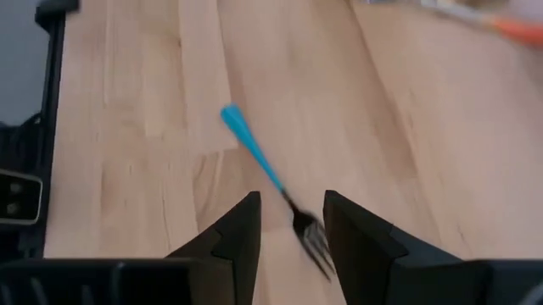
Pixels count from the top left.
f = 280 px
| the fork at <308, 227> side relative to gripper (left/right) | Right. |
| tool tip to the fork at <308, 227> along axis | 8.5 centimetres. |
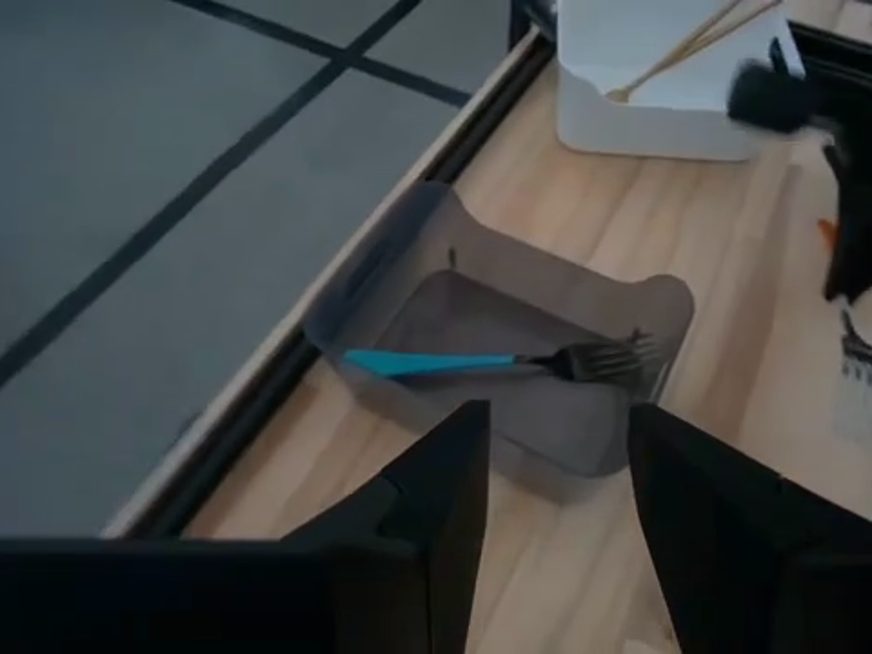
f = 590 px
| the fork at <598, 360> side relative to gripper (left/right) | Right. |
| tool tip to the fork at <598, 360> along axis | 27.7 centimetres. |
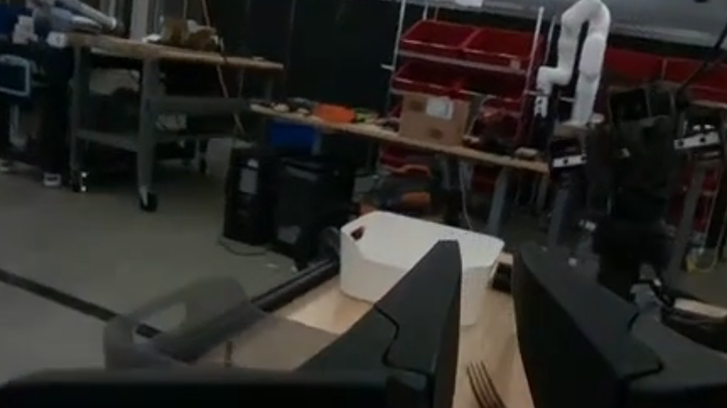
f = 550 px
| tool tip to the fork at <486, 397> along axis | 31.7 centimetres. |
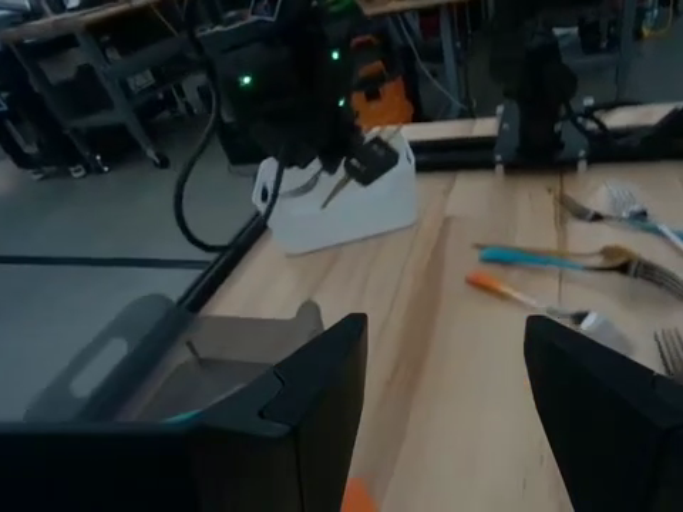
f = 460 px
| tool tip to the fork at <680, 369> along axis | 20.2 centimetres. |
